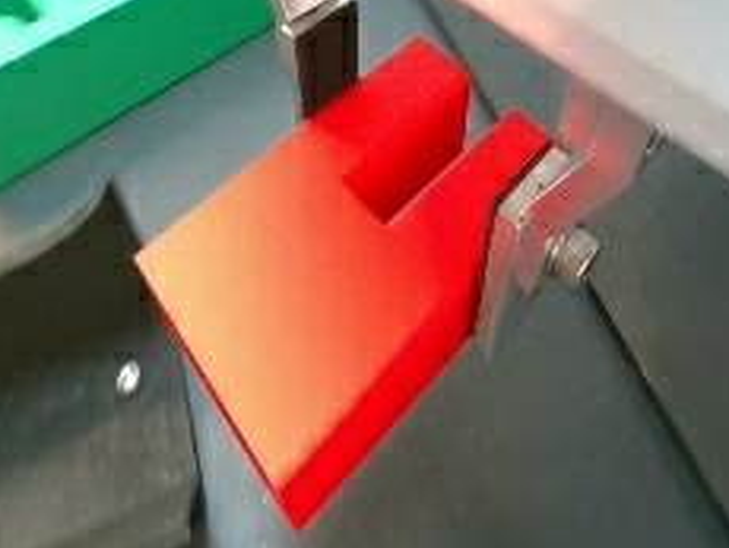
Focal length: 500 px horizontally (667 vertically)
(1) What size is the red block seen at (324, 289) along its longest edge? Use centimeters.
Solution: 10.7cm
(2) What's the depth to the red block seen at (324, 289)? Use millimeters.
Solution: 124mm
